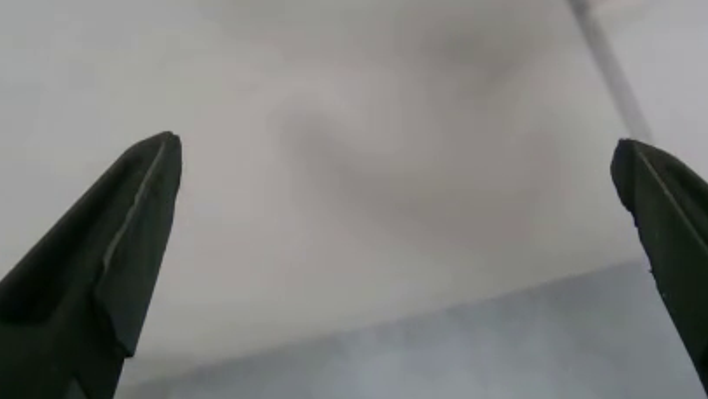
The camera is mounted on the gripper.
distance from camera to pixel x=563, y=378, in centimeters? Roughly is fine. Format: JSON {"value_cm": 68}
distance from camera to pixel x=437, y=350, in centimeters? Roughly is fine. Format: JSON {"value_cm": 78}
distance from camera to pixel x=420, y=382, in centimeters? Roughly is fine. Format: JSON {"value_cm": 78}
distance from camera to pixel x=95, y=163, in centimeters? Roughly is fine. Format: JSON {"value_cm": 22}
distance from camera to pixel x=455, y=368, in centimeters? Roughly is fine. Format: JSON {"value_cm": 76}
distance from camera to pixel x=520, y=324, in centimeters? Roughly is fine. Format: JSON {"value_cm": 72}
